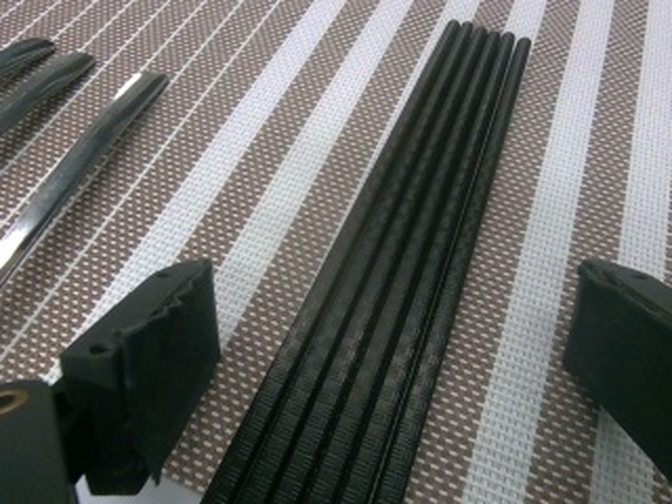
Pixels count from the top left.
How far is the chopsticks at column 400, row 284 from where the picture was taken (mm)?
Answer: 105 mm
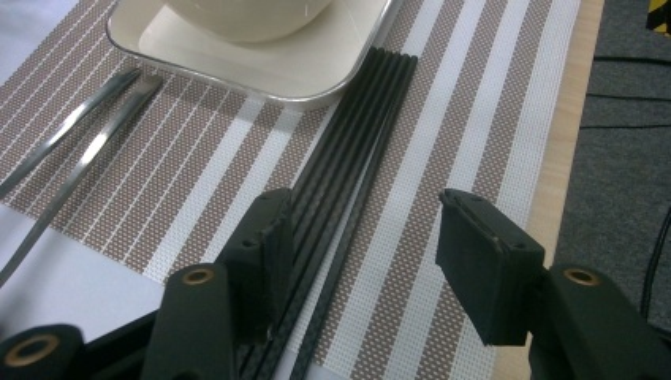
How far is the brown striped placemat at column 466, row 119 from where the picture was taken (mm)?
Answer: 172 mm
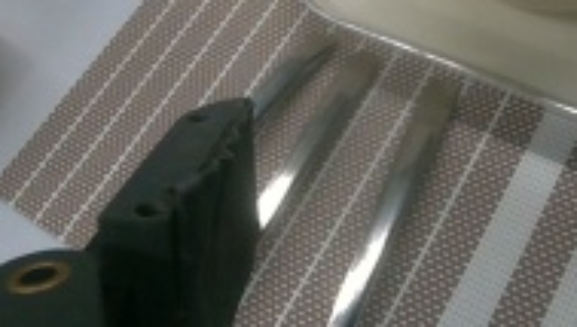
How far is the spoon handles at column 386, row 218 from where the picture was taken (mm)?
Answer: 185 mm
